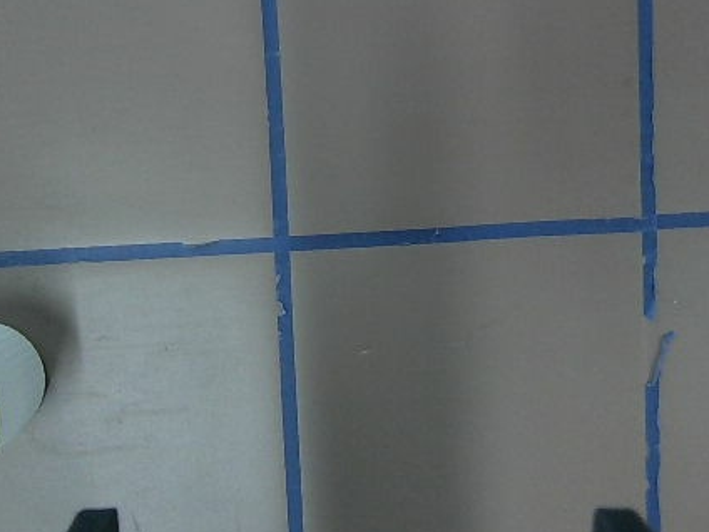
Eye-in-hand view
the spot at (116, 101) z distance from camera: 0.48 meters.
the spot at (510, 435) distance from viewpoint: 0.53 meters.
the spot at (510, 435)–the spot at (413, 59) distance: 0.25 meters.
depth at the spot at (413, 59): 0.50 meters.
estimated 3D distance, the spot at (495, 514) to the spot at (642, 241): 0.20 meters.
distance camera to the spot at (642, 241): 0.52 meters.
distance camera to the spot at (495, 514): 0.53 meters.
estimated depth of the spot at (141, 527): 0.51 meters.
